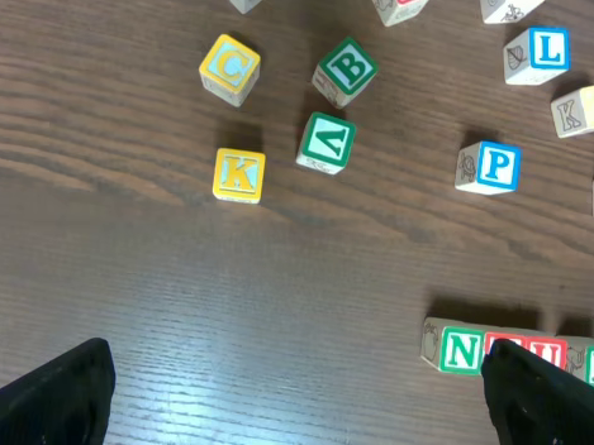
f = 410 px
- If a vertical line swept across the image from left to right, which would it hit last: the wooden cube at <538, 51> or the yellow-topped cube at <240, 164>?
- the wooden cube
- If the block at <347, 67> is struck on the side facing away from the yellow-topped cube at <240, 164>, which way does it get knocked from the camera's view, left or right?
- left
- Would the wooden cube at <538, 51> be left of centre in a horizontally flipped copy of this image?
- yes
